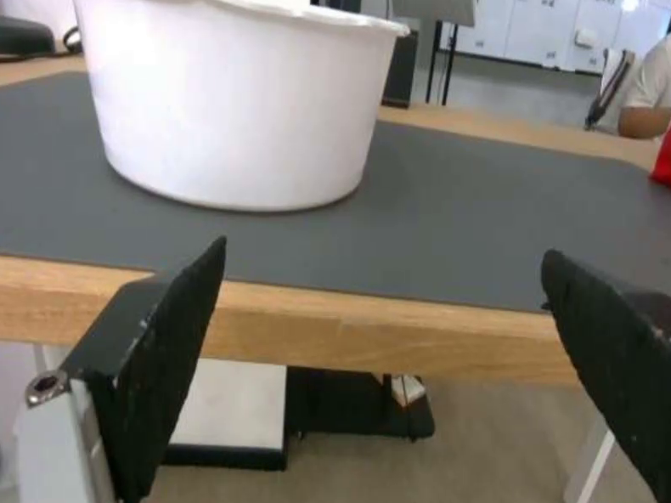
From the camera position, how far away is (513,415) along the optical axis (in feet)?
4.654

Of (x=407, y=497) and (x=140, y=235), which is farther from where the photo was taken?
(x=407, y=497)

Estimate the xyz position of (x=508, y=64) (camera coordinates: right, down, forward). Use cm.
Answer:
(127.8, -103.0, 301.1)

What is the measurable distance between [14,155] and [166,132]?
134 millimetres

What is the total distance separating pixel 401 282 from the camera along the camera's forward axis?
0.229 metres

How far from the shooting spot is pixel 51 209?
241 millimetres

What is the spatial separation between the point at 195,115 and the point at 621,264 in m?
0.287

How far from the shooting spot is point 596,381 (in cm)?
10.0

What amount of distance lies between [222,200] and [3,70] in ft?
1.378

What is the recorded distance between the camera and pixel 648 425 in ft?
0.272

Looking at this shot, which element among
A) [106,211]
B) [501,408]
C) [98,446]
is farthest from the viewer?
[501,408]

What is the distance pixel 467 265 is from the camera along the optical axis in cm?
25.4

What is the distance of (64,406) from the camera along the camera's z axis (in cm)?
7.3

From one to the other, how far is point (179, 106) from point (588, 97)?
362.8 cm

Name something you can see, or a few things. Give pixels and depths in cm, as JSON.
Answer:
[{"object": "mat", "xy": [470, 219], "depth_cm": 31.5}, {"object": "bowl", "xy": [233, 100], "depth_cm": 23.2}, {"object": "table", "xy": [351, 330], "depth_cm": 20.3}]

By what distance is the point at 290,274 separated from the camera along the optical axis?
8.64 inches

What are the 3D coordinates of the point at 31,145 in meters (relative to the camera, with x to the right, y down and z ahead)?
(-0.225, -0.059, 0.314)

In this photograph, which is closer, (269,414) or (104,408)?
(104,408)
